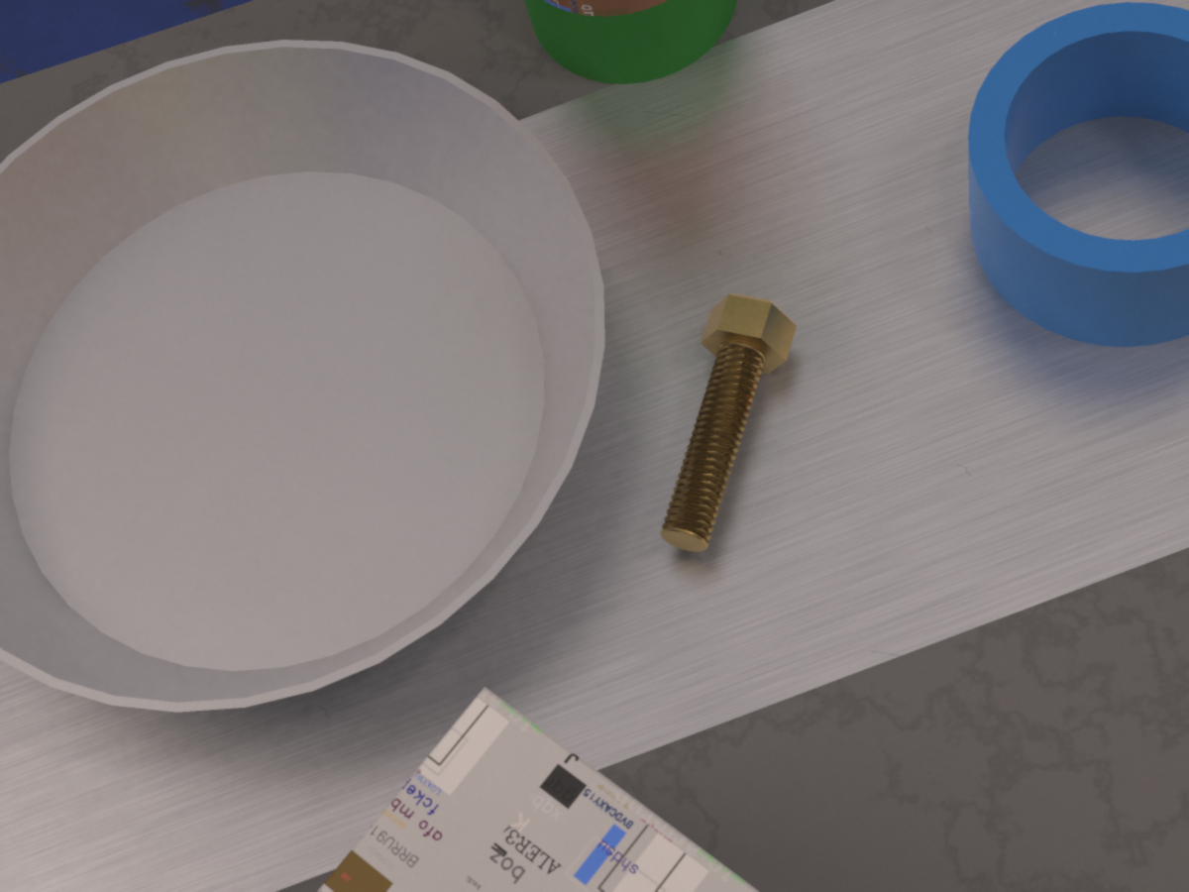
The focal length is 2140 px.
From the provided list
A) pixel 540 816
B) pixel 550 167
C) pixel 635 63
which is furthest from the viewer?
pixel 635 63

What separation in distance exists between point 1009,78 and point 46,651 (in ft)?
1.15

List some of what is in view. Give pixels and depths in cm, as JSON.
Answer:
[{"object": "bolt", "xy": [723, 410], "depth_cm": 67.3}]

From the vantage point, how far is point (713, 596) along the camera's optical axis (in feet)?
2.19

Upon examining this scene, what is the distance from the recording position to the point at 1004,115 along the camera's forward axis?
66.8cm

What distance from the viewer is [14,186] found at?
0.73 metres

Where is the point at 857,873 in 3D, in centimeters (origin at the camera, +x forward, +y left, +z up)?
(62.4, -7.7, -12.5)

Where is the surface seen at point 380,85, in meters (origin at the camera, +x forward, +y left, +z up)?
(0.728, 0.073, 0.123)

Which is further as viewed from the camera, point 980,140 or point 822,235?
point 822,235

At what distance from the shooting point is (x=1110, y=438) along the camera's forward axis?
668 mm

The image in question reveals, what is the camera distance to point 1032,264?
0.66 m

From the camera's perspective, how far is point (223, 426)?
0.72 meters

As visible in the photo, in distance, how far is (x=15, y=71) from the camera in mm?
1701

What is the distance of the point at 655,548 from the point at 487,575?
6.7cm

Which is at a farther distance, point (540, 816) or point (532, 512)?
point (532, 512)

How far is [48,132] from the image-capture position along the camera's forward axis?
28.82 inches

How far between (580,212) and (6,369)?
210 millimetres

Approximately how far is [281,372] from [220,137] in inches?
3.58
